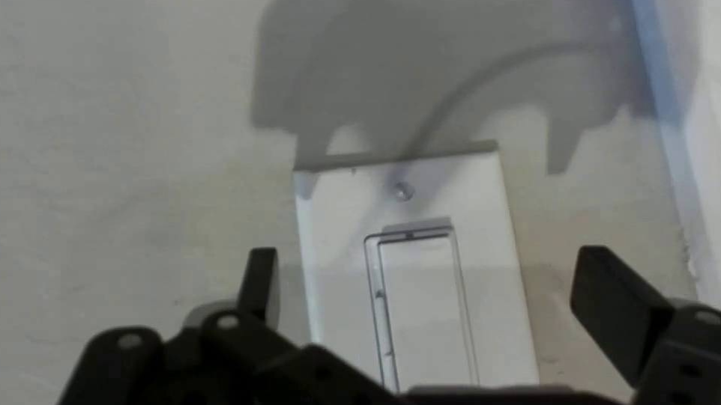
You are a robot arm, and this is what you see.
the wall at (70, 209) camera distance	197 mm
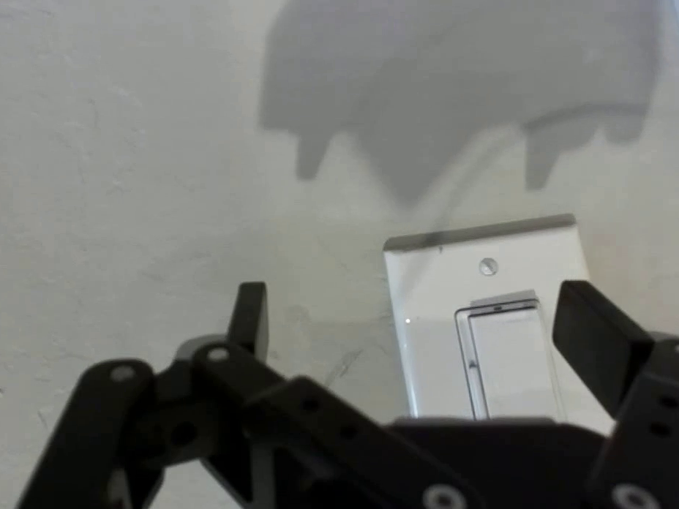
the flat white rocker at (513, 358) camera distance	208 mm
